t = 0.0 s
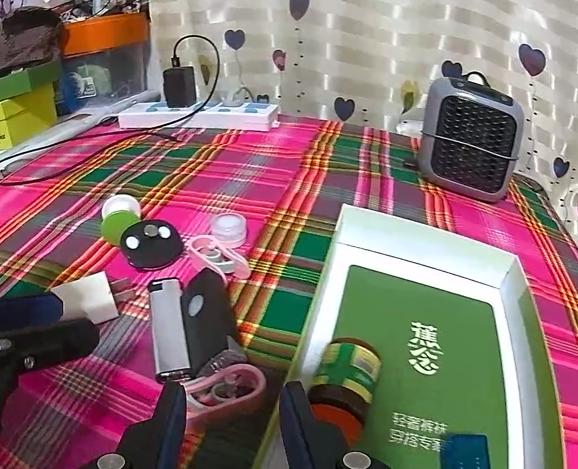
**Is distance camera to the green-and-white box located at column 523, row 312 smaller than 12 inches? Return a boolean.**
True

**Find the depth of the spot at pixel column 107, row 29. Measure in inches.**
24.2 inches.

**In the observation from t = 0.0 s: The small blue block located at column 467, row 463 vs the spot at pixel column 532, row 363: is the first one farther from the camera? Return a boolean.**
False

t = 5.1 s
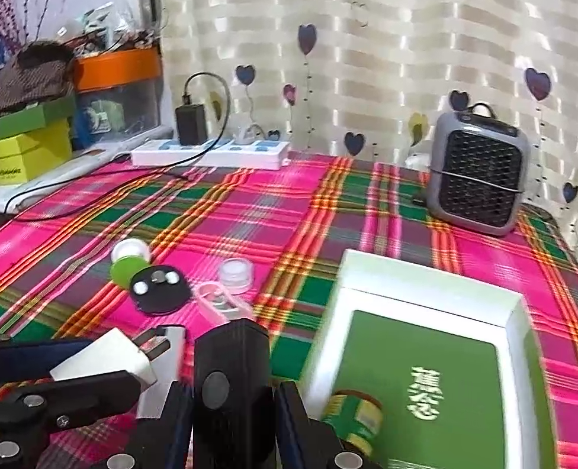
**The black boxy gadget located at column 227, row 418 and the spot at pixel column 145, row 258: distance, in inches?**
8.7 inches.

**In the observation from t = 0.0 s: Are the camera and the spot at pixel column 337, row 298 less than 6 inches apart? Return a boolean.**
False

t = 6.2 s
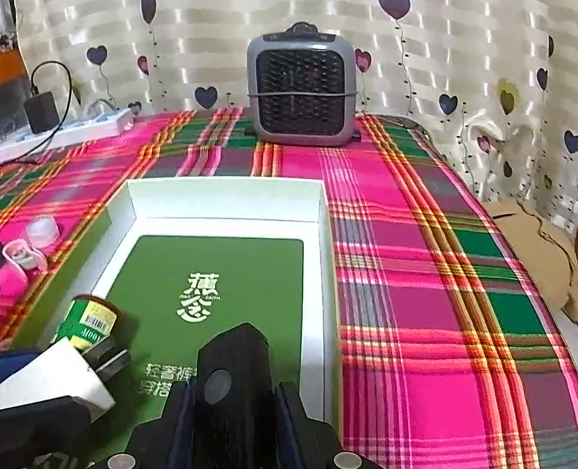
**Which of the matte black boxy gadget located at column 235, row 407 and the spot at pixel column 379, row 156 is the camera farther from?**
The spot at pixel column 379, row 156.

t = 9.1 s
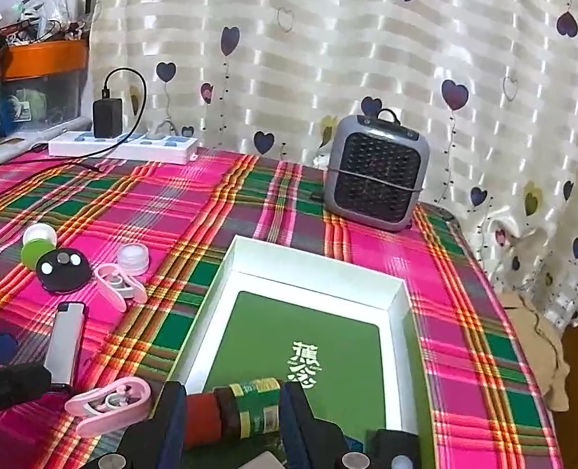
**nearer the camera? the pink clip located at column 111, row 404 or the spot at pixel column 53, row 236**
The pink clip located at column 111, row 404.

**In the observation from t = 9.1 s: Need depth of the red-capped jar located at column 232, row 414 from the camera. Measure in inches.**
6.3 inches.

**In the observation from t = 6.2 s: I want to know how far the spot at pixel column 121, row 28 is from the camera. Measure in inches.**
24.9 inches.

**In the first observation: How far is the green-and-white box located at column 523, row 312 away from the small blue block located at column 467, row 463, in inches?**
4.9 inches.

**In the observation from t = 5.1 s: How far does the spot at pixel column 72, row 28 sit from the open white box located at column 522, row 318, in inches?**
38.6 inches.

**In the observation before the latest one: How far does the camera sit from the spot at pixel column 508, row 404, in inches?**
5.7 inches.

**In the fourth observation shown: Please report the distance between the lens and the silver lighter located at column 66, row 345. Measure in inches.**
7.7 inches.

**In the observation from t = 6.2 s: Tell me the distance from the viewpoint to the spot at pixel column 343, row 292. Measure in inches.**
8.3 inches.

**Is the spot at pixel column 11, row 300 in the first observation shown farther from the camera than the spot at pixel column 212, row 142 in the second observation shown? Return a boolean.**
False

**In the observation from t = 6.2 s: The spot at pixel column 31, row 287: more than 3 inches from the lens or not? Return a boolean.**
True

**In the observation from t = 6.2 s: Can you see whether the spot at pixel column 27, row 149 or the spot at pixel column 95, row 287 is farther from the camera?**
The spot at pixel column 27, row 149.

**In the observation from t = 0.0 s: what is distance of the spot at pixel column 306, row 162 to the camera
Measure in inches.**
16.6 inches.

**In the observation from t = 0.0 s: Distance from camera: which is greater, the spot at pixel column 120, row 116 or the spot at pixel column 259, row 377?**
The spot at pixel column 120, row 116.

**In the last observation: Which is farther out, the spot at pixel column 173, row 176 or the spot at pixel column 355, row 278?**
The spot at pixel column 173, row 176.

